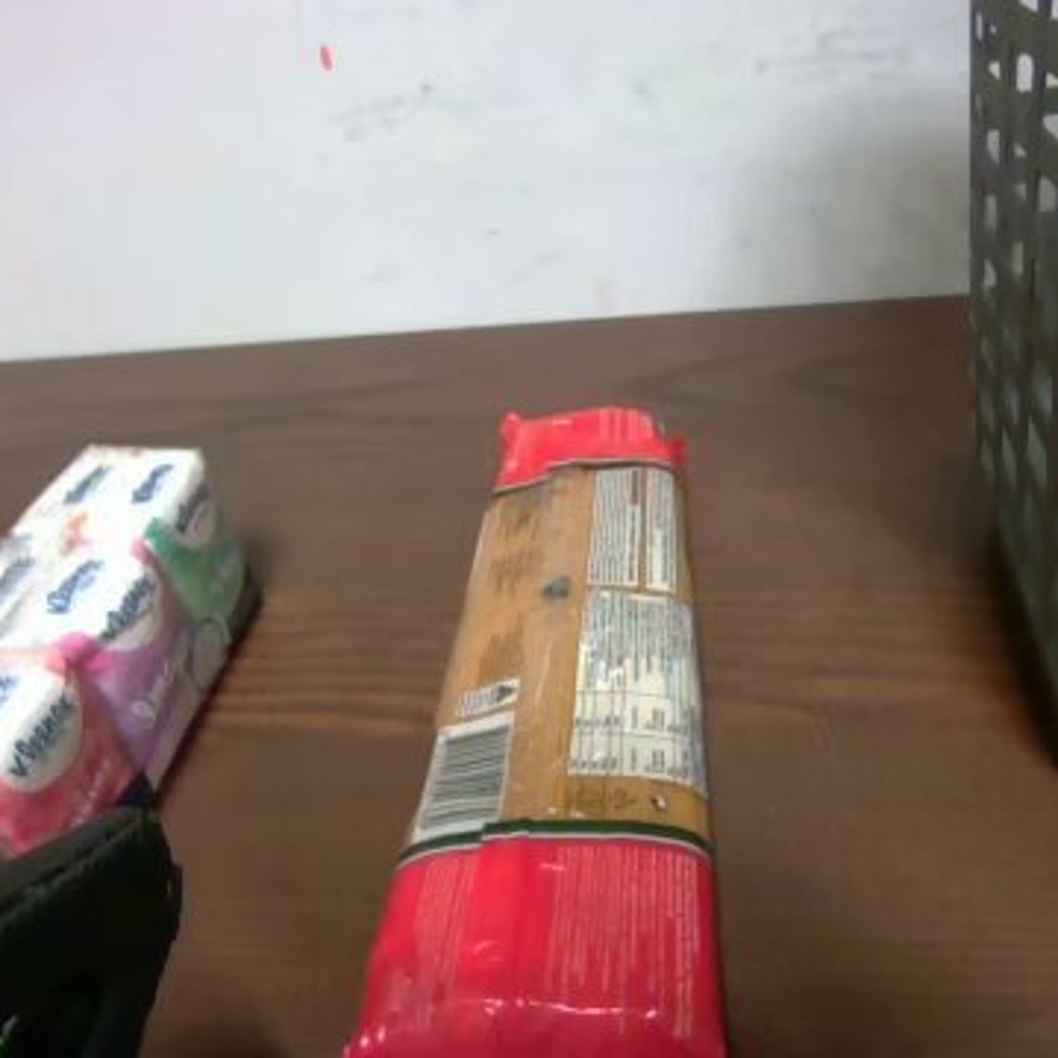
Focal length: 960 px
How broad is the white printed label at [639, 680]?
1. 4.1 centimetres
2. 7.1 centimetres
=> 1
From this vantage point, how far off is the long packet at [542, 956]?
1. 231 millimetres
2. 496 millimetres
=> 1
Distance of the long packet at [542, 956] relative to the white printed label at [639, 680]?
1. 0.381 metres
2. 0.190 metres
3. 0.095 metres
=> 3
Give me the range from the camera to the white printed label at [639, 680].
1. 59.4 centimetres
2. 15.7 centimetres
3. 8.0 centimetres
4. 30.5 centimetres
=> 4
